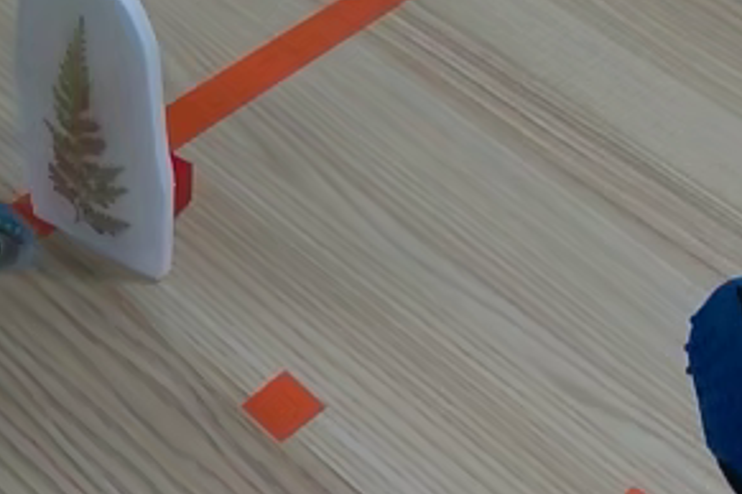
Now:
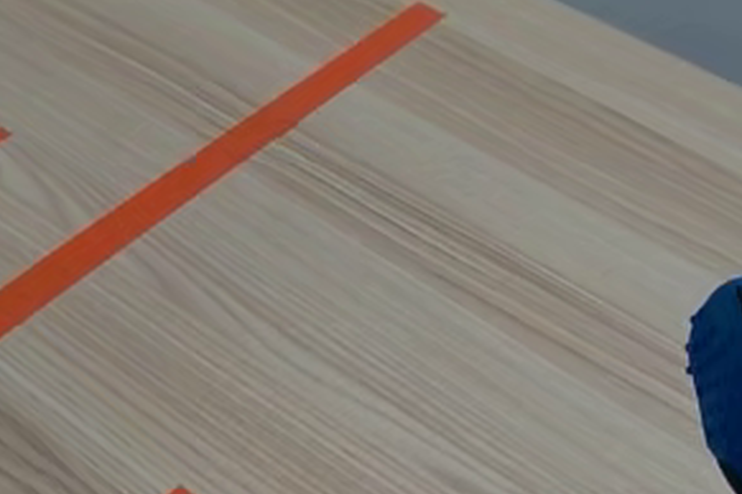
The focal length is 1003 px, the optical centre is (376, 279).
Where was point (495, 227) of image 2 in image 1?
[625, 123]
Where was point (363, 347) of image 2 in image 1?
[481, 240]
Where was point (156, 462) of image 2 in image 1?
[261, 345]
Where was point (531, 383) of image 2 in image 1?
[659, 292]
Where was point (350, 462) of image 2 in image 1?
[465, 361]
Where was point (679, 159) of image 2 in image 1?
out of view
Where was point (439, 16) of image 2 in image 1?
out of view
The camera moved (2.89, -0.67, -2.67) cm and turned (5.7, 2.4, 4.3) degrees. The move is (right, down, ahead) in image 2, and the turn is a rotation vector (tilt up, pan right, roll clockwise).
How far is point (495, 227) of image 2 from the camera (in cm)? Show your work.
Match in image 1: (625, 123)
Lens distortion: small
Corrected for the turn = (625, 123) rotated by (-5.7, -2.4, -4.3) degrees = (570, 209)
Shift in x = 570 - 495 = 75 px
Pixels from centre = 570 - 376 = 194 px
Depth = (focal length * move right - pixels from centre * move ahead) / shift = (1003 * 2.89 - 194 * (-2.67)) / 75 = (2898.67 - (-517.98)) / 75 = 3416.65 / 75 = 45.6 cm
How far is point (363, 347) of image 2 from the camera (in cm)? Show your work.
Match in image 1: (481, 240)
Lens distortion: small
Corrected for the turn = (481, 240) rotated by (-5.7, -2.4, -4.3) degrees = (439, 334)
Shift in x = 439 - 363 = 76 px
Pixels from centre = 439 - 376 = 63 px
Depth = (focal length * move right - pixels from centre * move ahead) / shift = (1003 * 2.89 - 63 * (-2.67)) / 76 = (2898.67 - (-168.21)) / 76 = 3066.88 / 76 = 40.4 cm
